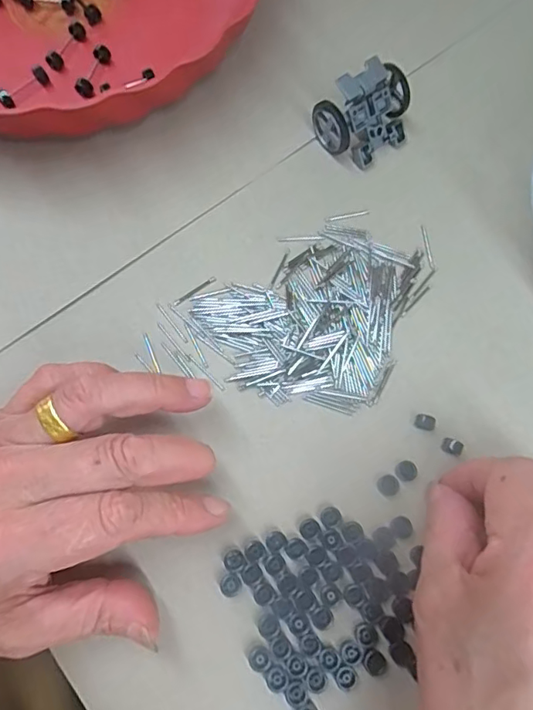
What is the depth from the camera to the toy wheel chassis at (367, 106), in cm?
28.2
